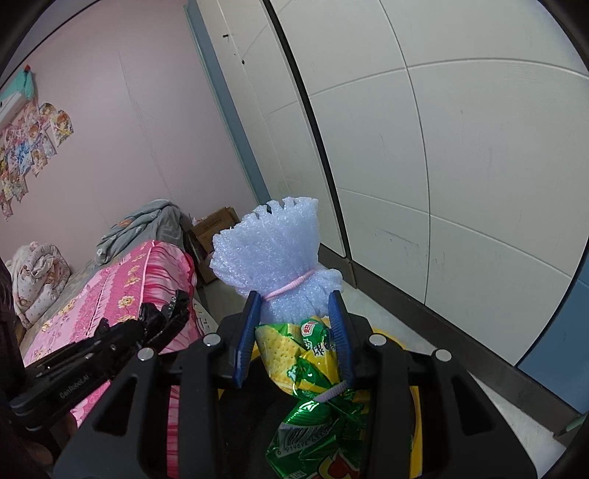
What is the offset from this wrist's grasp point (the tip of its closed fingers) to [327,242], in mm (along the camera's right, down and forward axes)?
(144, -20, 917)

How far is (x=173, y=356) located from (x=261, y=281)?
0.063 meters

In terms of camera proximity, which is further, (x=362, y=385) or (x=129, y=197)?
(x=129, y=197)

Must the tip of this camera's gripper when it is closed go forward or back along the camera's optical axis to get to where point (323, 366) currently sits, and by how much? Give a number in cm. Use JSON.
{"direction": "back", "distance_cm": 4.9}

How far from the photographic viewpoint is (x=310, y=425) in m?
0.065

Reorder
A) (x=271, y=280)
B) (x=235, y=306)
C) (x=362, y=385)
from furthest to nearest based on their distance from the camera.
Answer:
(x=235, y=306)
(x=271, y=280)
(x=362, y=385)

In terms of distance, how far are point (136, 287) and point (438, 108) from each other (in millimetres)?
759

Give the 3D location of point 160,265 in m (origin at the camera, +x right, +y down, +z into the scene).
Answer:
(-0.402, 0.079, 0.584)

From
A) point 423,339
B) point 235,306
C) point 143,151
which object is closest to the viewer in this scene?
point 423,339

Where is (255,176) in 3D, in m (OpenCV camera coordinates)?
(-0.286, -0.444, 1.543)

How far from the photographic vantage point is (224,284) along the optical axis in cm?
139.2

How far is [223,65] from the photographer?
3.193ft

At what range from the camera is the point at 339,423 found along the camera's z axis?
67mm

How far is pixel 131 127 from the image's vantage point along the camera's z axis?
1188 mm

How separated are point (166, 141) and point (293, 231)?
1723 millimetres

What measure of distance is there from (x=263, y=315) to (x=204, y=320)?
60.0cm

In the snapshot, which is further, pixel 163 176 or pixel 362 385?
pixel 163 176

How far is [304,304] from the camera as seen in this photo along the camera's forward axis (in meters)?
0.113

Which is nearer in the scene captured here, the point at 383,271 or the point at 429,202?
the point at 429,202

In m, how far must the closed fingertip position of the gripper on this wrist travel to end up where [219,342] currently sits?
0.064

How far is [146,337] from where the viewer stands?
15.0 centimetres

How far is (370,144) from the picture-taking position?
0.501m

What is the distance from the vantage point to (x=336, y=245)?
0.972 metres

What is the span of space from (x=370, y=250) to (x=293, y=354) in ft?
2.347

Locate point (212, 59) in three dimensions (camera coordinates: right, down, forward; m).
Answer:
(-0.548, -1.180, 1.057)

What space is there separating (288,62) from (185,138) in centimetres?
118.8

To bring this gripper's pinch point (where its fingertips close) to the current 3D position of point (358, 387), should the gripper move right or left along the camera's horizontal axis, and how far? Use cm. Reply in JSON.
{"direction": "right", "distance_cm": 1.9}
